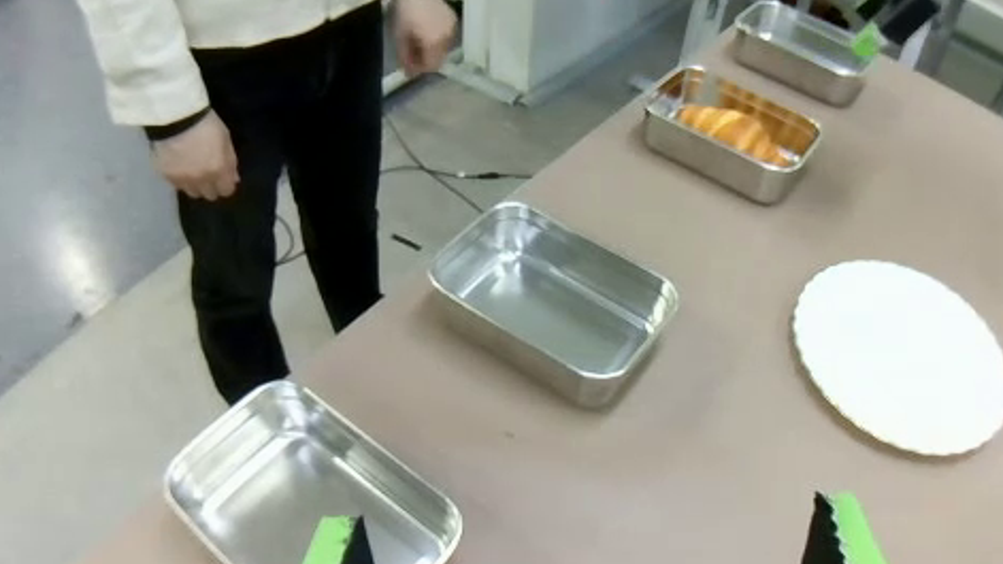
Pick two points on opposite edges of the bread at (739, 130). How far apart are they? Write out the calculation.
True size ≈ 12.8 cm
Endpoints: (686, 105), (786, 153)
Size in the image = √((786 − 686)² + (153 − 105)²) = 111 px
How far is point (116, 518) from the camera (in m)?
1.422
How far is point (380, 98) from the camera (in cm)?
114.0
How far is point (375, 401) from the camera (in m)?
0.589
